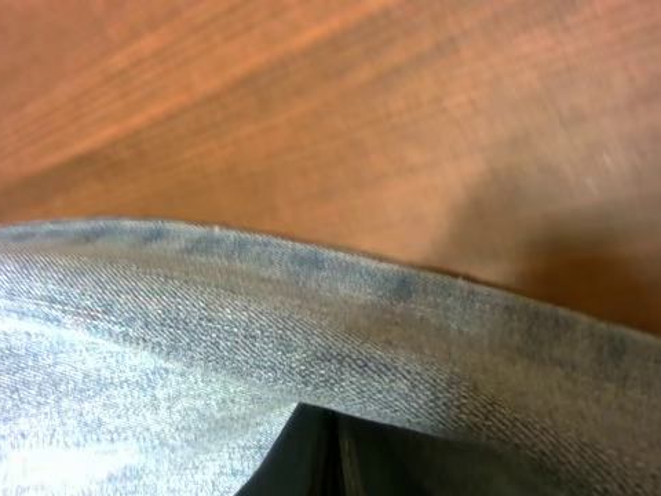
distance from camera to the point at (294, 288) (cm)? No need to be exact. Estimated at 11 centimeters.
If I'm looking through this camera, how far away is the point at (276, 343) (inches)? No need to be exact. I'd estimate 4 inches.
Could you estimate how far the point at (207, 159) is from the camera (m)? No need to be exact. Roughly 0.12 meters from the viewpoint.
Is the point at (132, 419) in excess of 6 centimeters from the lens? yes
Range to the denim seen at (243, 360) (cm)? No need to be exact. 10 centimeters or so.
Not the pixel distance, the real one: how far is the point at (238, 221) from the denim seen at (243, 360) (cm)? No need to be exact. approx 4 centimeters
